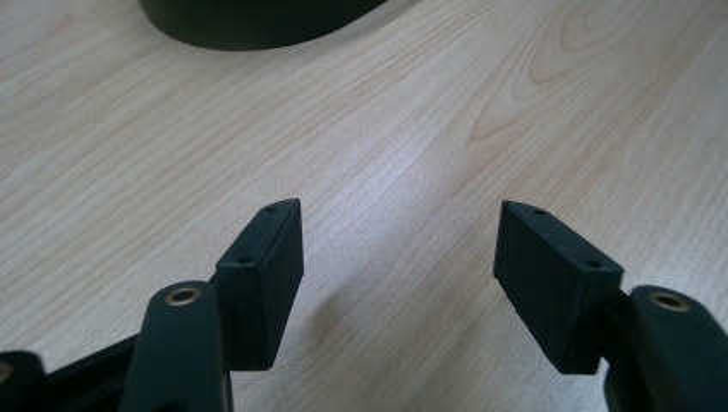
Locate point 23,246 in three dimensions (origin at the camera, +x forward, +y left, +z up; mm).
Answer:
(132, 122, -14)

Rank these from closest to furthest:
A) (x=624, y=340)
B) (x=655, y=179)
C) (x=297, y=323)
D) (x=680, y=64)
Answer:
(x=624, y=340)
(x=297, y=323)
(x=655, y=179)
(x=680, y=64)

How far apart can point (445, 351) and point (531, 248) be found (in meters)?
0.044

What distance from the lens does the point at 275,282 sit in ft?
0.252

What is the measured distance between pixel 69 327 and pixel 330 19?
0.167 meters

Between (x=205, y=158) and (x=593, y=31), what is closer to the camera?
(x=205, y=158)

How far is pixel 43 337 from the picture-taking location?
11.5 centimetres

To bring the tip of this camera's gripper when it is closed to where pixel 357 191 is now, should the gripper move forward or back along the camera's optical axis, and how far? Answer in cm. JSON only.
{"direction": "forward", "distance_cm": 2.6}

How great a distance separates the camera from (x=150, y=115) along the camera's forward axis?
0.164 meters

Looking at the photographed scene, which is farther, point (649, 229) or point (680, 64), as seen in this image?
point (680, 64)

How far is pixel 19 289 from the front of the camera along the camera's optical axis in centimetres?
12.3

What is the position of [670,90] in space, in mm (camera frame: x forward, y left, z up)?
(161, -133, 51)

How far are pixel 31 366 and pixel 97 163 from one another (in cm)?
12.1

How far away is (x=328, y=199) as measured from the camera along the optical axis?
0.451ft

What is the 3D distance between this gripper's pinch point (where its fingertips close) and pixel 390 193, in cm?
2.8

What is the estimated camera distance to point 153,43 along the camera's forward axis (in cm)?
19.3

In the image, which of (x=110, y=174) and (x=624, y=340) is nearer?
(x=624, y=340)

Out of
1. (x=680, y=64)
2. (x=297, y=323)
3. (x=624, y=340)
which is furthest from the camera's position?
(x=680, y=64)

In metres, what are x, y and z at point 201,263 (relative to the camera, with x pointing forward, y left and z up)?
(0.126, 0.055, -0.019)

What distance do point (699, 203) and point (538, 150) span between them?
0.057 m

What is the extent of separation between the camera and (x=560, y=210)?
0.132m

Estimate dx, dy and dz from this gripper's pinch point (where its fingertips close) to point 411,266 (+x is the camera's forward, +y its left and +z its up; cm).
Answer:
(0.9, -0.6, -1.2)

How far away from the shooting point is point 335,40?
0.188 m

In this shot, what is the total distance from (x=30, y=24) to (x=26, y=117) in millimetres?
79

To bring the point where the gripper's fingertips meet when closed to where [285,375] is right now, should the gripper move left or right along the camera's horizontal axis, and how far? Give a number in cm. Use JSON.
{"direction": "left", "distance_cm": 3.2}

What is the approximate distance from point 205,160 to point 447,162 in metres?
0.096

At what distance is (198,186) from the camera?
14.3 cm
